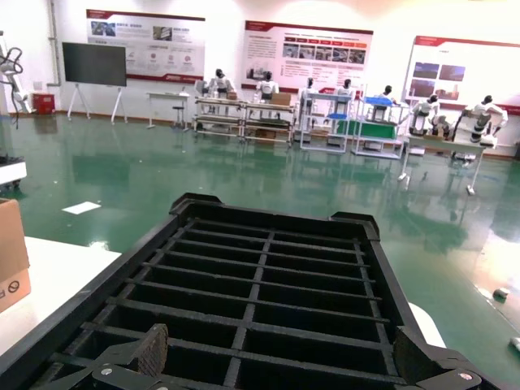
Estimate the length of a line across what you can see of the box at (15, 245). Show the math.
Real size: about 16.2 cm
Edge pixels: (15, 201), (15, 302)
Size in pixels = 302 - 201 = 101 px
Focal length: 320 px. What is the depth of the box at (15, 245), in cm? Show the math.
Distance = focal length * real size / size in pixels = 320 * 16.2 / 101 = 51.3 cm
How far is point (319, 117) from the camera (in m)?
5.667
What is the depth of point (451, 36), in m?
5.335
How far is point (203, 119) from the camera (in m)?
5.897
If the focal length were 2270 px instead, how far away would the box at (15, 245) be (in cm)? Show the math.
Distance = focal length * real size / size in pixels = 2270 * 16.2 / 101 = 364.1 cm
